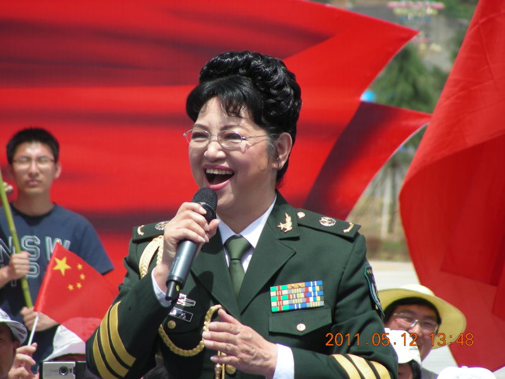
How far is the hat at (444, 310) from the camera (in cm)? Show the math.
Endpoints: (380, 289), (452, 342)
Actual span ≈ 25.6 cm
Span in pixels = √((452 - 380)² + (342 - 289)²) = 89 px
Focal length ≈ 5560 px
Distance from the camera = focal length · actual span / span in pixels = 5560 · 25.6 / 89 = 1599.3 cm
